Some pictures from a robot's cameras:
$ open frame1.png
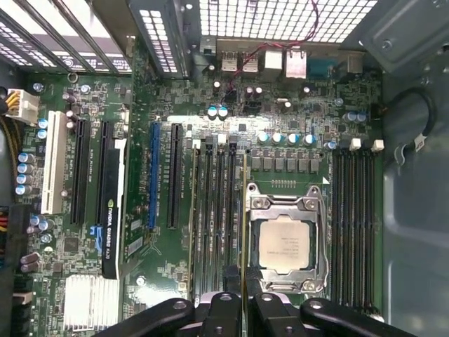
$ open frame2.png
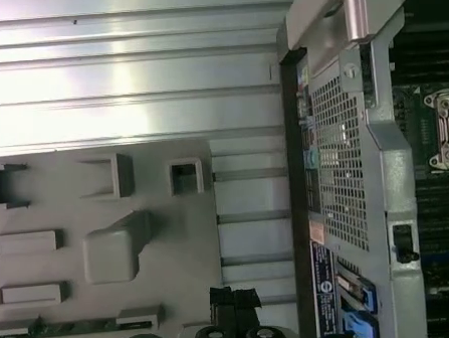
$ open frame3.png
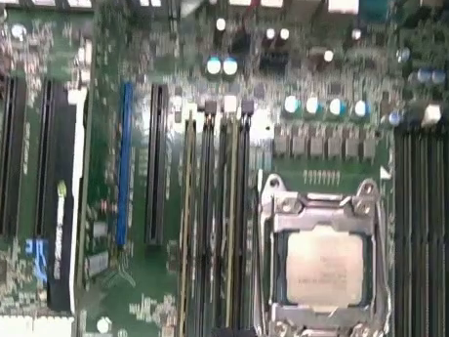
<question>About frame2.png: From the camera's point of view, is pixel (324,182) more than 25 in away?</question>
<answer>No</answer>
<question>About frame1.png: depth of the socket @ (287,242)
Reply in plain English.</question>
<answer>Close to 9.3 in.</answer>
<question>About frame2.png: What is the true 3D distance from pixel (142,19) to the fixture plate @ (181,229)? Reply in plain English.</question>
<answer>Straight line: 7.9 in.</answer>
